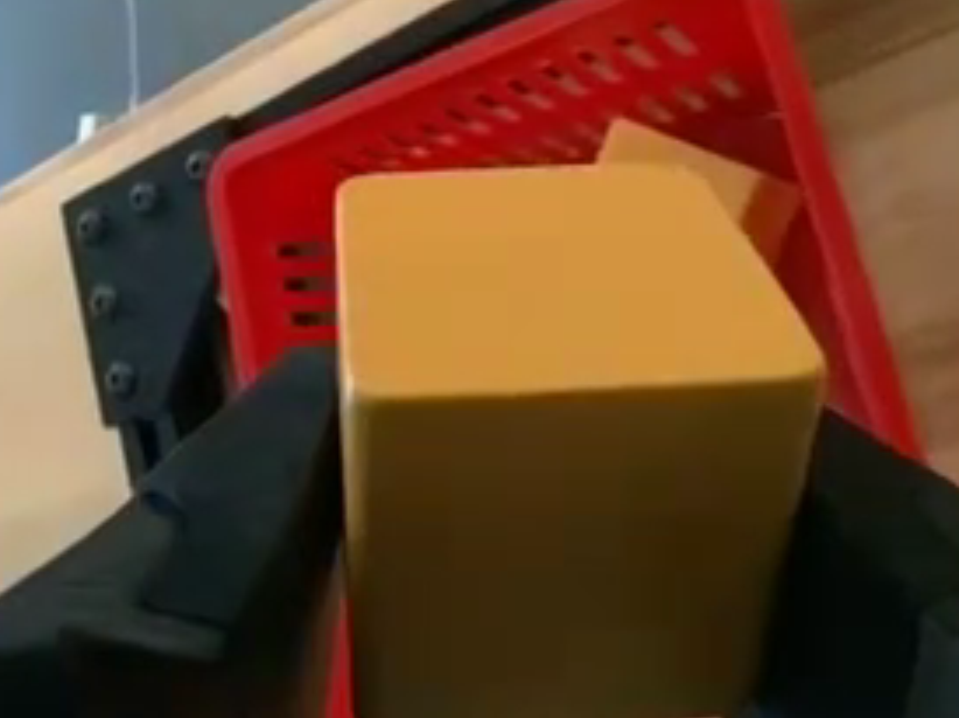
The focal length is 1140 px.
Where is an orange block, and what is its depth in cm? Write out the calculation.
Position in the image: (565, 439)
Edges: (345, 452), (813, 438)
Size in the image = sqrt((813 - 345)**2 + (452 - 438)**2) = 468 px
Actual size ~ 3.0 cm
Depth = focal length * actual size / size in the image = 1140 * 3.0 / 468 = 7.3 cm
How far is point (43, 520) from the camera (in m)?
0.318
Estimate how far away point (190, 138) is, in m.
0.268
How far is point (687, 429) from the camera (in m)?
0.072
